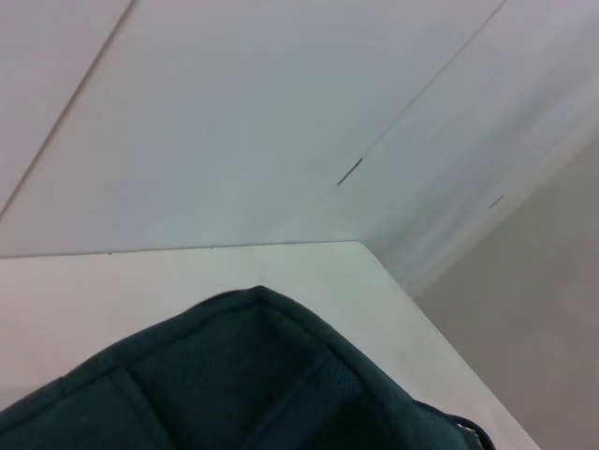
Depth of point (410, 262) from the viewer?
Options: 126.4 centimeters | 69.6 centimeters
126.4 centimeters
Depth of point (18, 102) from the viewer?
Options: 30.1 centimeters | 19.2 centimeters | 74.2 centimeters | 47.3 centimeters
30.1 centimeters
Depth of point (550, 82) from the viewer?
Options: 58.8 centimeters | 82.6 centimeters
82.6 centimeters
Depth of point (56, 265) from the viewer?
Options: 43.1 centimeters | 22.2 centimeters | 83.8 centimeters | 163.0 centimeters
43.1 centimeters
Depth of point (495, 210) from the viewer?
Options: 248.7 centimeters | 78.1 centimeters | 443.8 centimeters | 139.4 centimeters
139.4 centimeters
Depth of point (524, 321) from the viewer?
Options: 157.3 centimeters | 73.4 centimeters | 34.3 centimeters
157.3 centimeters
